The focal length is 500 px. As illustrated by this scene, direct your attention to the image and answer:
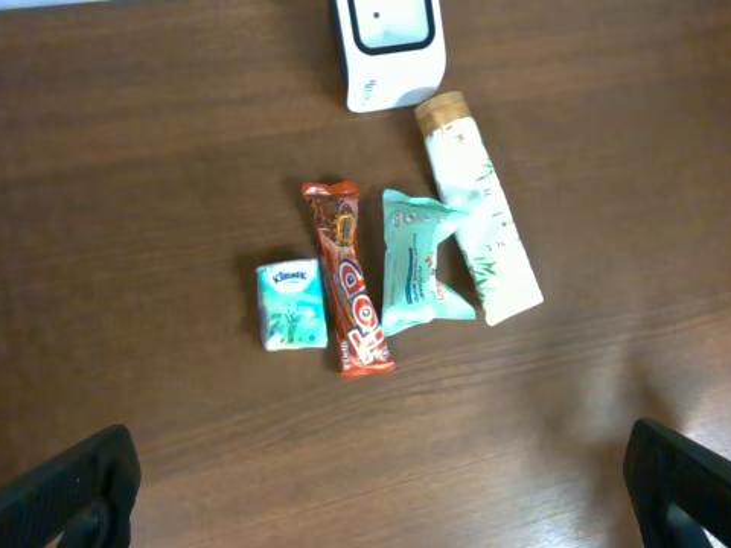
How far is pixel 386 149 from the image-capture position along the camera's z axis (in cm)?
48.1

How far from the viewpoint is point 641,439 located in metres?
0.09

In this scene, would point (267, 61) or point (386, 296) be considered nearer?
point (386, 296)

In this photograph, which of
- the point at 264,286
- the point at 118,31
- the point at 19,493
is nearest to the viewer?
the point at 19,493

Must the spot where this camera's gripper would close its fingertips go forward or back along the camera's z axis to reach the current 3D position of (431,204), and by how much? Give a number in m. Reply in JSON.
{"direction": "forward", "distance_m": 0.342}

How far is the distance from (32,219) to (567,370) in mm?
505

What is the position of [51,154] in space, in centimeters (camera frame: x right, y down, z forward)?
(-27.3, -10.4, 43.7)

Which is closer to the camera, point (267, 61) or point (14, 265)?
point (14, 265)

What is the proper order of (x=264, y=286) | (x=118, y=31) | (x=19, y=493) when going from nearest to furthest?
(x=19, y=493)
(x=264, y=286)
(x=118, y=31)

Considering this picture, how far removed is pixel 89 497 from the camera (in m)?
0.08

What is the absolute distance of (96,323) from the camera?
426mm

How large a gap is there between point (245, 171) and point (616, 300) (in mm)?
389

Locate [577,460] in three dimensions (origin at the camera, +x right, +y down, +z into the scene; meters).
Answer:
(0.207, 0.182, 0.470)

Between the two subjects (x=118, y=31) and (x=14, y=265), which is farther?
(x=118, y=31)

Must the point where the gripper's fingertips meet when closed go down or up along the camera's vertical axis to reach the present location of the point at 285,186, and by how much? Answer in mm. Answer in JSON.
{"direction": "up", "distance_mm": 115}

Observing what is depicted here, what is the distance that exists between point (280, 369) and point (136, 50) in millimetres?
320

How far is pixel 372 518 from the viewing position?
437 millimetres

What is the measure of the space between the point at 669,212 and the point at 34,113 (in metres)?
0.63

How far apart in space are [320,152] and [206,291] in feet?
0.54

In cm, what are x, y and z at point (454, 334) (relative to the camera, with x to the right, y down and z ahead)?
(8.5, 5.7, 46.8)

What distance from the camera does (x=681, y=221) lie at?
51.9cm

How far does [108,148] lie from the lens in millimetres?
445

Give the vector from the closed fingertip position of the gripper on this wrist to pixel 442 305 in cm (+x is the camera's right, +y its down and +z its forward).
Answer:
(6.2, -0.8, 32.0)

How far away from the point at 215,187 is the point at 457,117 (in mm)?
227

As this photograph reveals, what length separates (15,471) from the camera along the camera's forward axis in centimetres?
40.4

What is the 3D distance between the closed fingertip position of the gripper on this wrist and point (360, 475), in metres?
0.38

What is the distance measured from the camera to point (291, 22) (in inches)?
19.03
